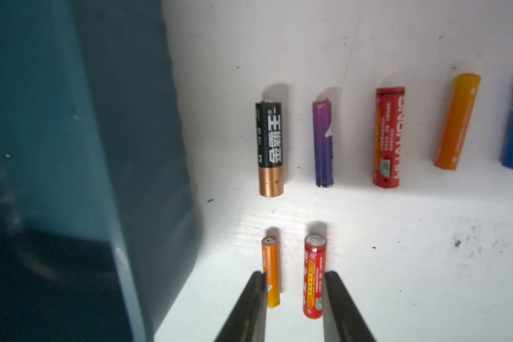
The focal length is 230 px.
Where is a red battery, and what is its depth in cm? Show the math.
Pixel: (314, 276)
Edges: (311, 318), (316, 233)
Size in pixels = √((316 − 311)² + (318 − 233)²) = 85 px
Real size ≈ 5.2 cm
Distance = focal length × real size ÷ size in pixels = 230 × 5.2 ÷ 85 = 14.1 cm
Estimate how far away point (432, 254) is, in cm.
13.4
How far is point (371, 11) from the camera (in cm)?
10.9
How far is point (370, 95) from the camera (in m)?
0.12
